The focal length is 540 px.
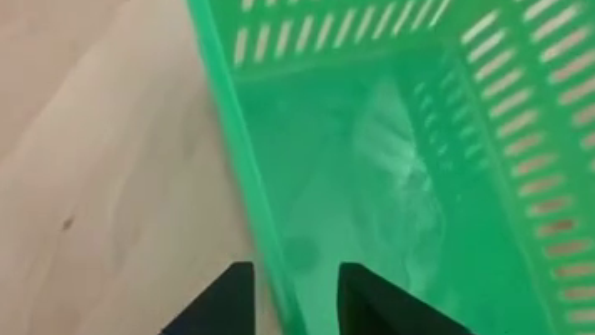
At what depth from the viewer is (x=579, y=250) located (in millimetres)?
175

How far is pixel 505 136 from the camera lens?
0.639 ft

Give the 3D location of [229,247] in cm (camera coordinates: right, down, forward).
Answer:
(-2.1, 2.4, 16.0)

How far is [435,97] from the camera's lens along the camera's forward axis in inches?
7.72

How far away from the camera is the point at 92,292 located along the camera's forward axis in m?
0.145

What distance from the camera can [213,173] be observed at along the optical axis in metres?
0.165

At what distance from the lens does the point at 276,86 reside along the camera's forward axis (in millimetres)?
181

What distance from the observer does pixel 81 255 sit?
148 millimetres

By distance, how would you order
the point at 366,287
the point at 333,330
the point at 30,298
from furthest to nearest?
the point at 333,330 > the point at 30,298 > the point at 366,287

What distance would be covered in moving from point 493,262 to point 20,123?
15.6 centimetres

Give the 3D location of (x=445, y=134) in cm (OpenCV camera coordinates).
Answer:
(5.0, -1.1, 19.3)

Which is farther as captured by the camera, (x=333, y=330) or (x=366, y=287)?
(x=333, y=330)

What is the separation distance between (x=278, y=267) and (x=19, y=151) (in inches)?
3.68

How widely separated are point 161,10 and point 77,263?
87 millimetres

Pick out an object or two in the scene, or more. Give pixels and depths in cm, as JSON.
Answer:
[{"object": "green basket", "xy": [455, 156], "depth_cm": 19.1}]

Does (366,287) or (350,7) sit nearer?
(366,287)

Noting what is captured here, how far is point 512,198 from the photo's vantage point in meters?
0.192

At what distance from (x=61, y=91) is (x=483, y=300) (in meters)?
0.149
